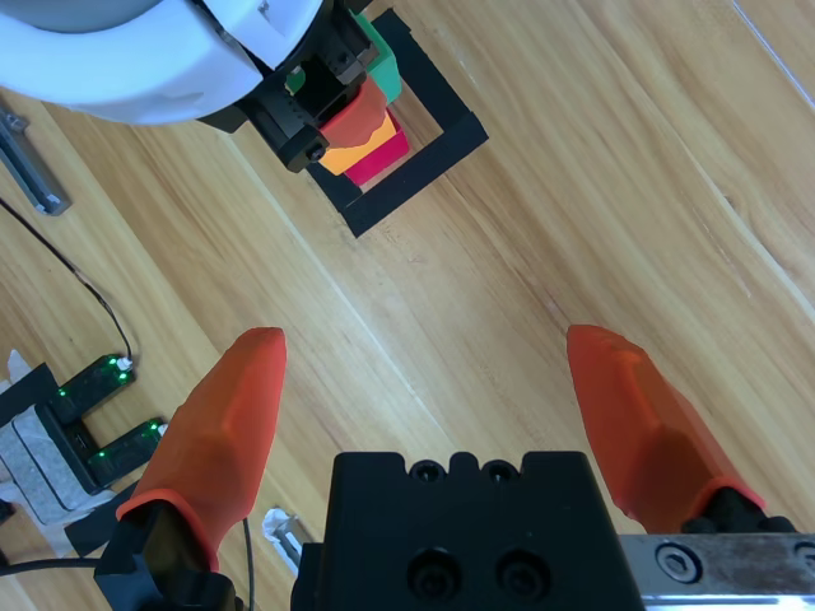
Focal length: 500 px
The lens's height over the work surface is 31.2cm.
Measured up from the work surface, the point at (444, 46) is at 0.0cm.
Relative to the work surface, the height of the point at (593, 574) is 24.7cm.
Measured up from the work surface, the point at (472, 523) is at 24.2cm.
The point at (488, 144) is 0.0cm above the work surface.
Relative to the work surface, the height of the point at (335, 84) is 16.0cm.
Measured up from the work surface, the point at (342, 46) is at 16.8cm.
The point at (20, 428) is 1.9cm above the work surface.
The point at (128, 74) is 22.5cm above the work surface.
